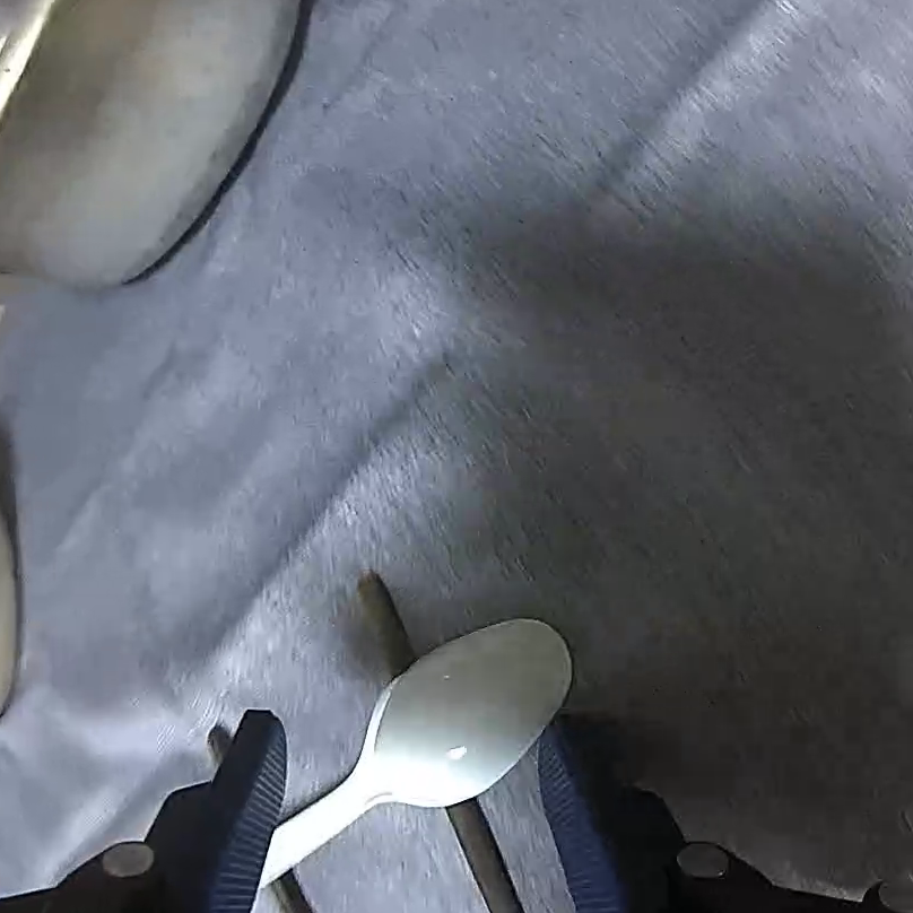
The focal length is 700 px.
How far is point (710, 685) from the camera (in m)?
0.105
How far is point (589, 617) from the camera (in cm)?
12.0
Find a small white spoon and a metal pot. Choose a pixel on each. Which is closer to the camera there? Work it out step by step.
Small white spoon: pixel (451, 725), depth ≈ 12.3 cm
Metal pot: pixel (100, 68), depth ≈ 14.9 cm
Depths: 12.3 < 14.9
Answer: small white spoon
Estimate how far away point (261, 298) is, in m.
0.194
